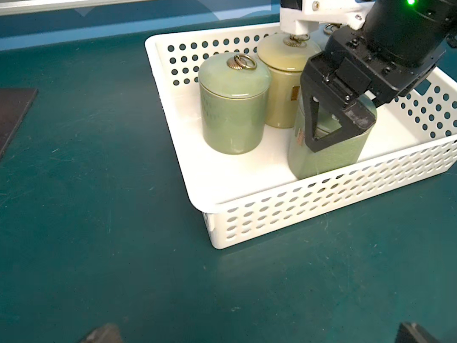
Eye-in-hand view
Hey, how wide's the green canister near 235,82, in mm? 71
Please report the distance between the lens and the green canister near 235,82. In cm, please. 29.0
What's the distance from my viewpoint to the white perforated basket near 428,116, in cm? 38.2
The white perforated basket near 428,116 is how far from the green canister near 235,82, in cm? 26.7
